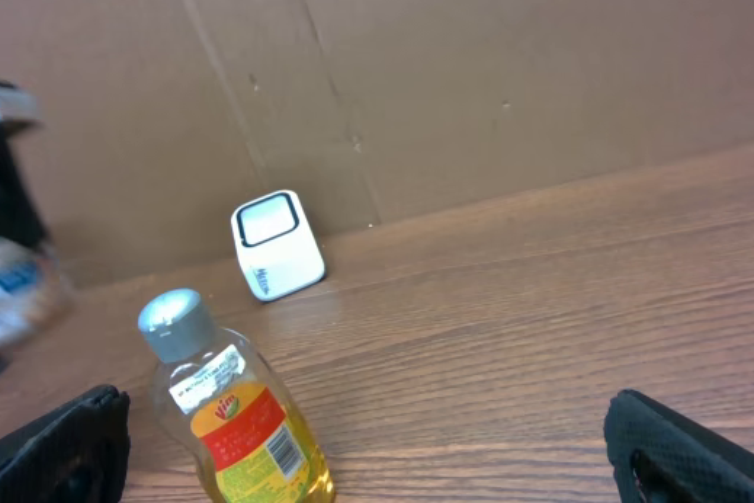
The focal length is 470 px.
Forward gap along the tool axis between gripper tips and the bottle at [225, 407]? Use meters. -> 0.101
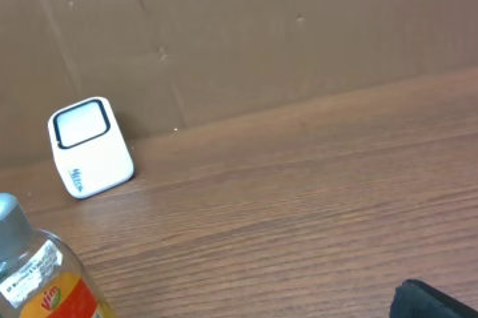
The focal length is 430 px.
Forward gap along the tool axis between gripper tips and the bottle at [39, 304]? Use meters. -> 0.098
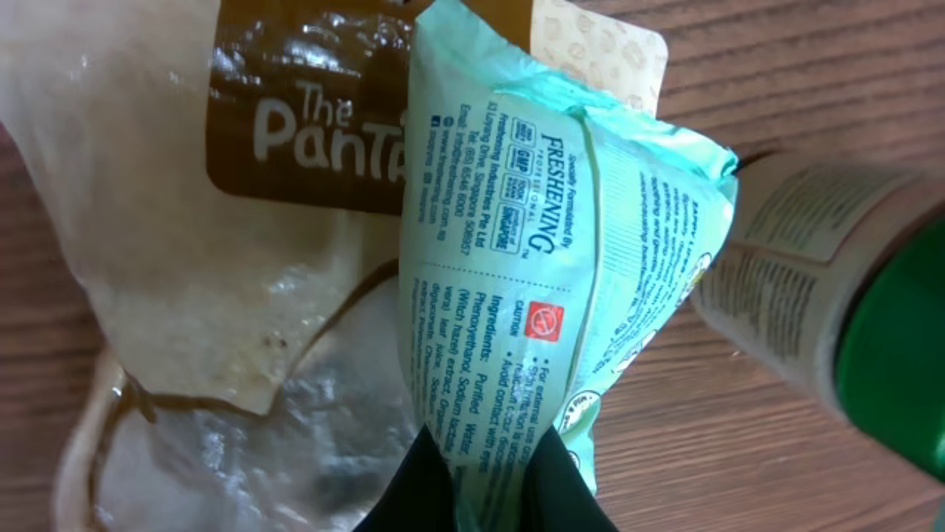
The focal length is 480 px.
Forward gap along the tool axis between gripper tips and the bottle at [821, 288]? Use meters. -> 0.025
